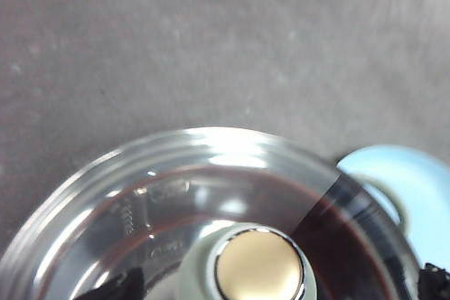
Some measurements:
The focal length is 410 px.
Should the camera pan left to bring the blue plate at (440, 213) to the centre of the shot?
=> no
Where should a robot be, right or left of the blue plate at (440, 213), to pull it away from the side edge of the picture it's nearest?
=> left
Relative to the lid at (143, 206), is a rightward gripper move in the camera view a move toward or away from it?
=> away from
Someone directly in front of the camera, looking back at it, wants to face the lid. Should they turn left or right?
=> right
